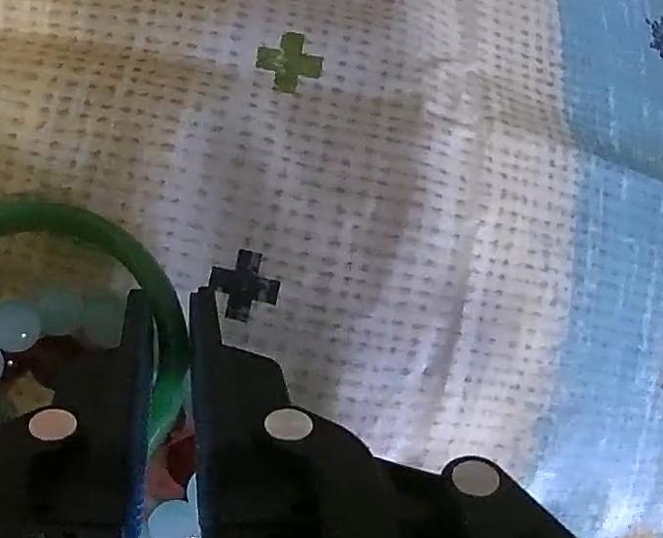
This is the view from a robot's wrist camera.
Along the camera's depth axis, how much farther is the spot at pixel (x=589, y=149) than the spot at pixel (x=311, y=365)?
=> around 2.9 cm
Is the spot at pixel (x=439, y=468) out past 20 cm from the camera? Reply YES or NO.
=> NO
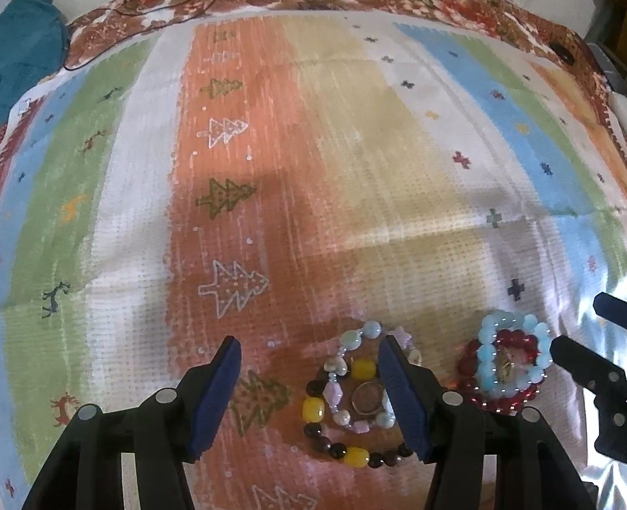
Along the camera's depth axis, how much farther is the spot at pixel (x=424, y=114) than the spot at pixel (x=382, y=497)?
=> around 11.7 cm
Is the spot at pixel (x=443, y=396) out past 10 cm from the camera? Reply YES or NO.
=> NO
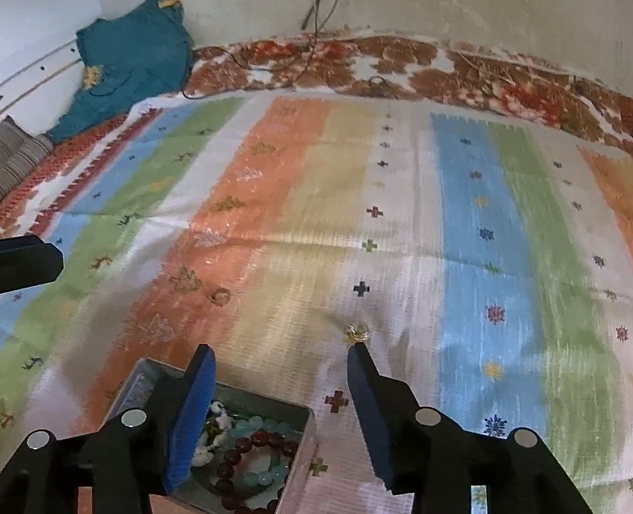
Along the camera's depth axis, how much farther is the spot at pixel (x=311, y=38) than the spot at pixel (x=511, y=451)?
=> around 77.8 cm
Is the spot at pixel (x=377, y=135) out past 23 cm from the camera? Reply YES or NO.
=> YES
